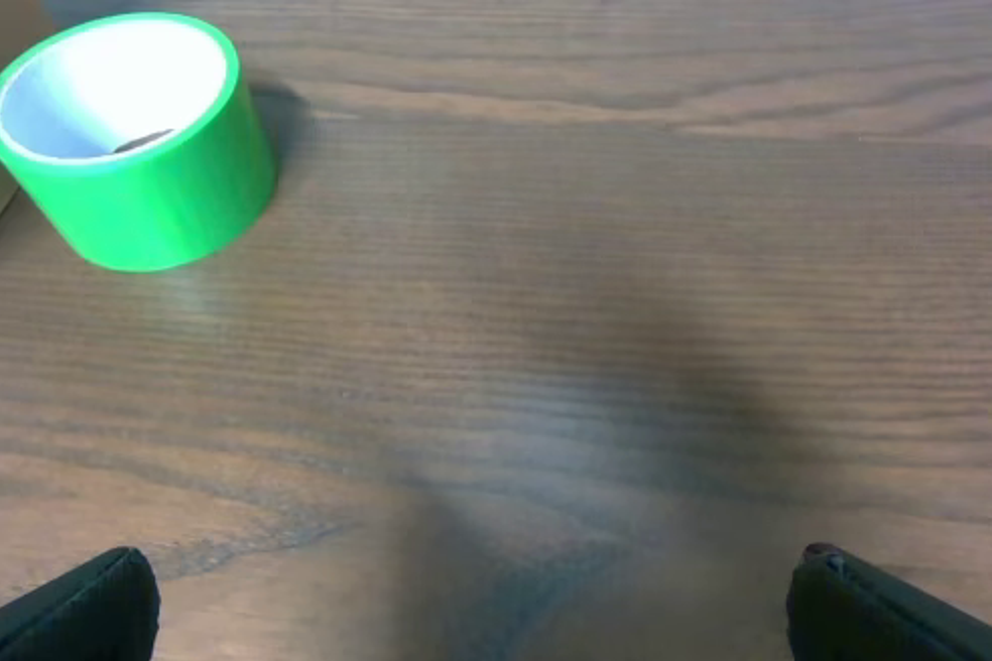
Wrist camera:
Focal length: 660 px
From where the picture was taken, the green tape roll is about 0.269 m away.
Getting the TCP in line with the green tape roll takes 0.145 m to the left and 0.046 m up.
